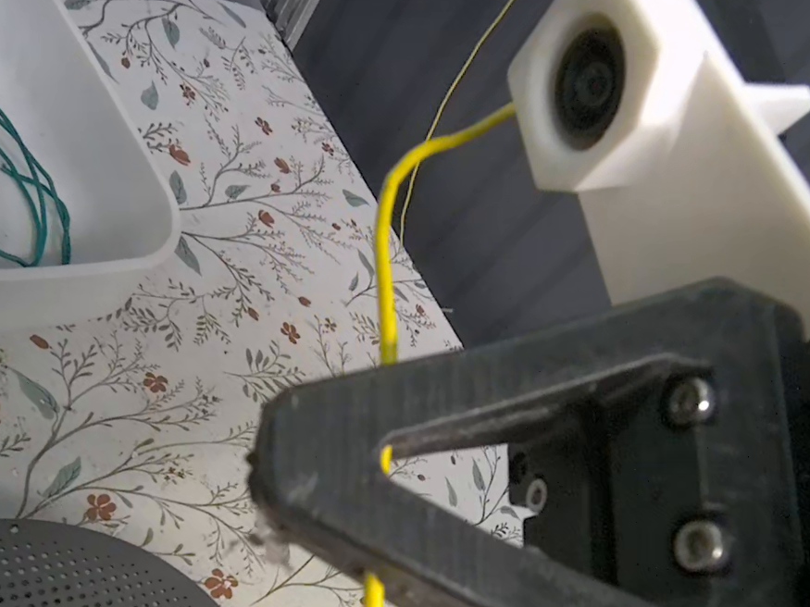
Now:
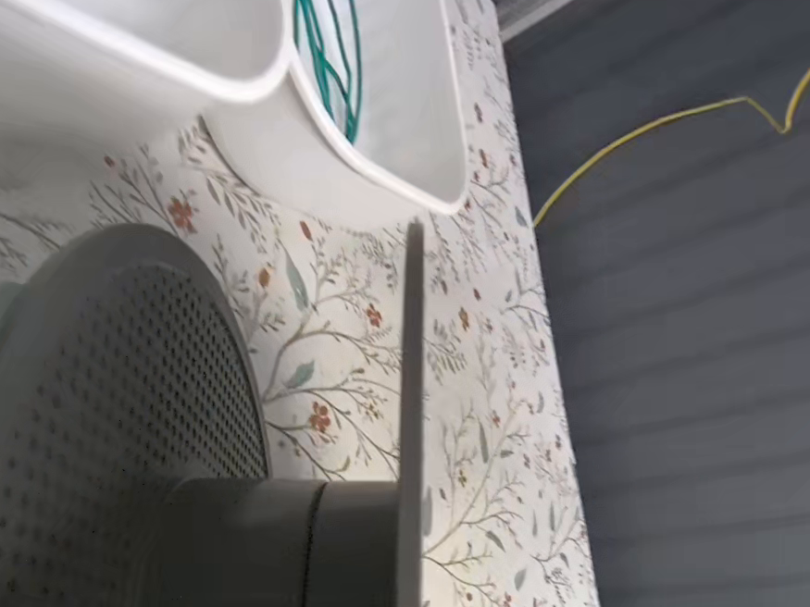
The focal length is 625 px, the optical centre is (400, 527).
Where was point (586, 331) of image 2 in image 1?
[474, 273]
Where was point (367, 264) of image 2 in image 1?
[133, 337]
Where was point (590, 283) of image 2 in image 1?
[459, 225]
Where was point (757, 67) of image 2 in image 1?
out of view
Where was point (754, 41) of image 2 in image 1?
out of view
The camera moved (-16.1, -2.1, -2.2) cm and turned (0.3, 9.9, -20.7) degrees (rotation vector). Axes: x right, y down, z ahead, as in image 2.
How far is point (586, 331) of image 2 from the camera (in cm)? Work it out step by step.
In image 1: (474, 273)
Lens distortion: small, but non-square pixels can throw off triangulation
Depth by eye ≈ 70.7 cm
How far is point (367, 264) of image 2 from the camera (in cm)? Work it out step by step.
In image 1: (133, 337)
Lens distortion: small, but non-square pixels can throw off triangulation
Depth by eye ≈ 38.4 cm
